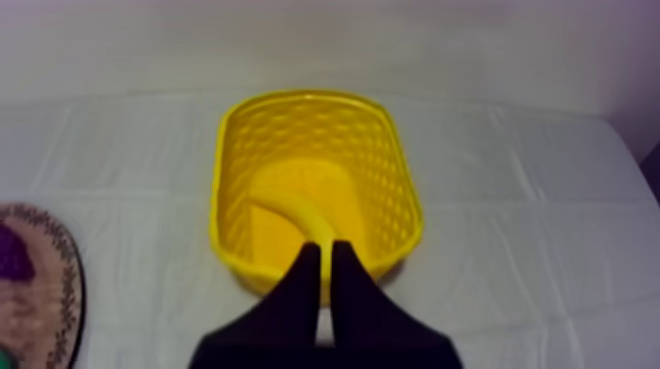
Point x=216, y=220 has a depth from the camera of 0.292 metres.
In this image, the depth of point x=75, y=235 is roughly 0.375 metres.
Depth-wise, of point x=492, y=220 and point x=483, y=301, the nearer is point x=483, y=301.
